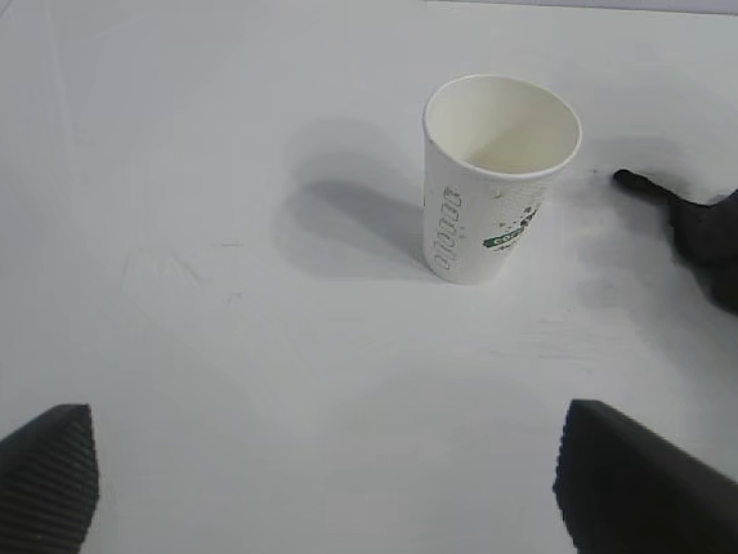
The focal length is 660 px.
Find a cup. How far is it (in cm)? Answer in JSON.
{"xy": [501, 134], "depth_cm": 41.4}
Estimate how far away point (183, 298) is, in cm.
43.3
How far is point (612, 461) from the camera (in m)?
0.104
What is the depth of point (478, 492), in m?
0.356
